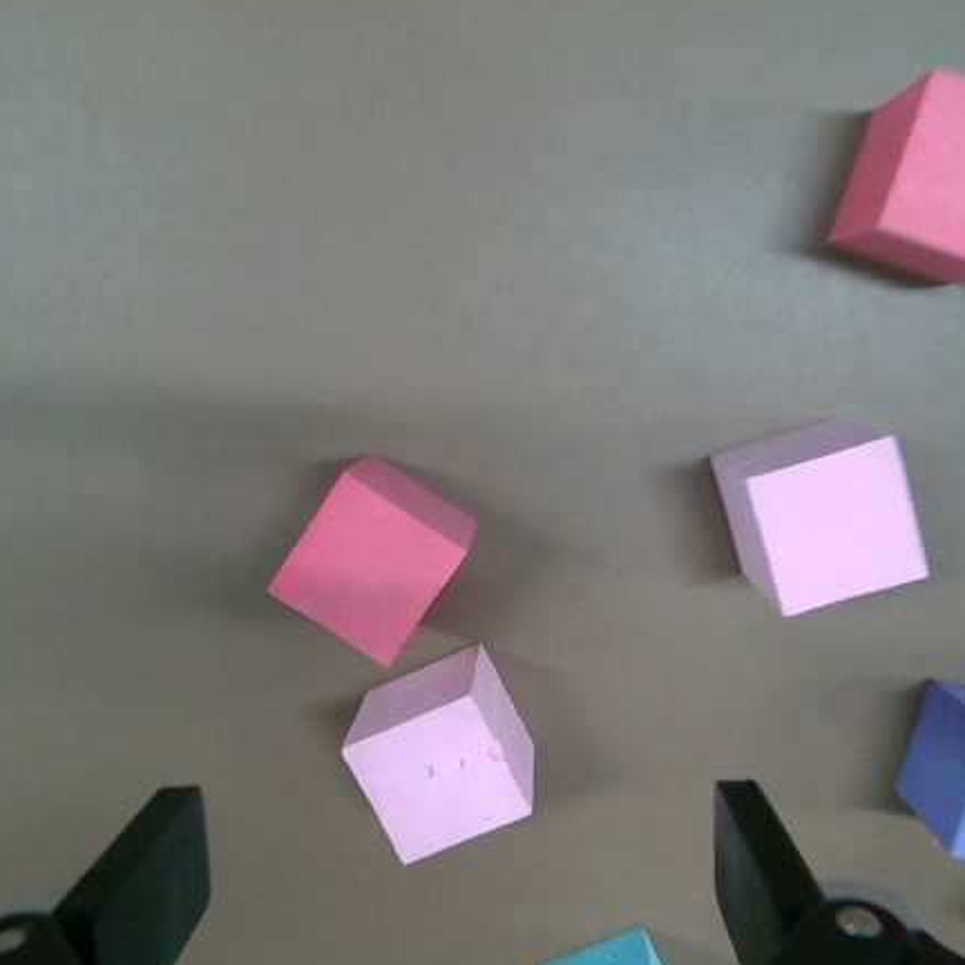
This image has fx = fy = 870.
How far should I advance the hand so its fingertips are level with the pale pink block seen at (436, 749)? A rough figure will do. 7 inches
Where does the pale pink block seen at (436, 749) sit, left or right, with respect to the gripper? left
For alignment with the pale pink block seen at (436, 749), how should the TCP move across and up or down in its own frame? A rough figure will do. 1 inch to the left, 3 inches down
